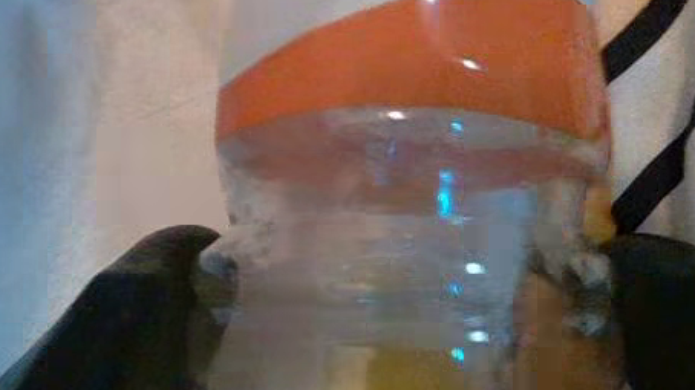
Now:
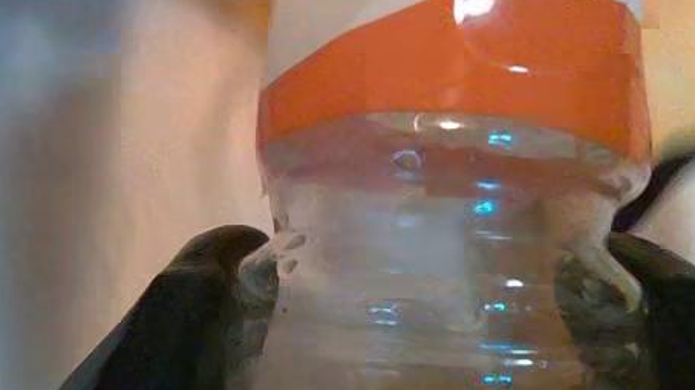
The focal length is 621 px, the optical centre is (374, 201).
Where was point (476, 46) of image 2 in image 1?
moved
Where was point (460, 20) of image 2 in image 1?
moved
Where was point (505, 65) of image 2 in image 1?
moved
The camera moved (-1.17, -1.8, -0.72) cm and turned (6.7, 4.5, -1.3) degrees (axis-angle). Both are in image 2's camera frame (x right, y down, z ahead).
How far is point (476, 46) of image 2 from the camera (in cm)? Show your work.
In image 1: it moved, so can't triangulate
Depth by eye ≈ 6.8 cm
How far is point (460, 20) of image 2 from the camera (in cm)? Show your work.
In image 1: it moved, so can't triangulate
Depth by eye ≈ 6.9 cm
